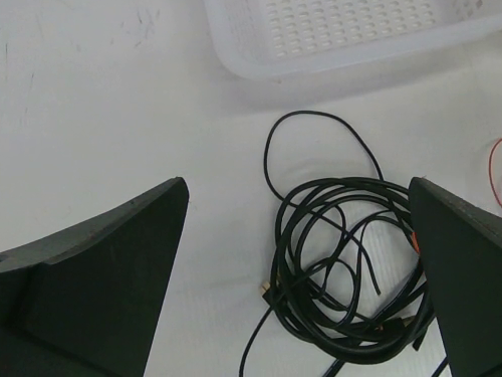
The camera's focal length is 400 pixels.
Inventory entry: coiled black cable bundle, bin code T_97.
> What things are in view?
Black cables, a white tray, a thin red wire and dark gripper fingers.
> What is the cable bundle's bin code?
The cable bundle's bin code is T_97.
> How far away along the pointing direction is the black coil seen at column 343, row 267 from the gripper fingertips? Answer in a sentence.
The gripper's remaining advance to be level with the black coil seen at column 343, row 267 is 5.4 centimeters.
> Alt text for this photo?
A gripper's view of a tangled bundle on a white surface near a plastic tray.
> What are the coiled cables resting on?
The coiled cables are resting on a white surface.
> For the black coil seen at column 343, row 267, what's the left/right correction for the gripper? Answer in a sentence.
Lining my fingers up with the black coil seen at column 343, row 267 takes a sideways move of 4.0 centimeters to the right.
